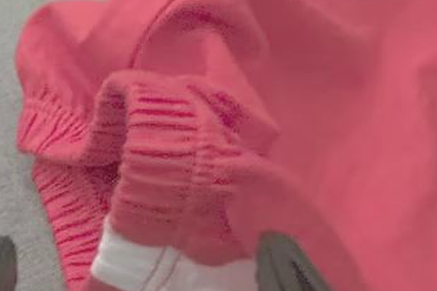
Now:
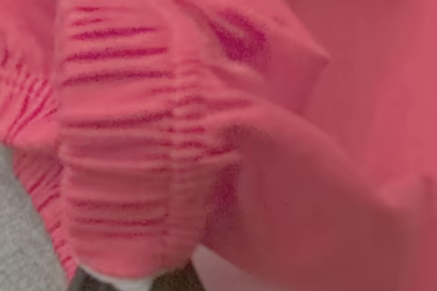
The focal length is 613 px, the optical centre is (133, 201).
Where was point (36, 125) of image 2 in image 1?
[62, 143]
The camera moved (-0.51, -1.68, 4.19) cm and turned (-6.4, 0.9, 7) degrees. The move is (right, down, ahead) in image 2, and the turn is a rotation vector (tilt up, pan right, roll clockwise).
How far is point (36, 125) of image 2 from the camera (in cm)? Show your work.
Same point in image 1: (62, 143)
Lens distortion: small
With the camera's turn undone = (62, 143) rotated by (6.4, -0.9, -7) degrees = (40, 83)
Disparity in y = 83 − 125 = -42 px
Pixels from centre = 83 − 201 = -118 px
Depth = (focal length × move down − pixels from centre × move ahead) ÷ disparity = (613 × (-1.68) − (-118) × 4.19) ÷ (-42) = (-1029.84 − (-494.42)) ÷ (-42) = -535.42 ÷ (-42) = 12.7 cm
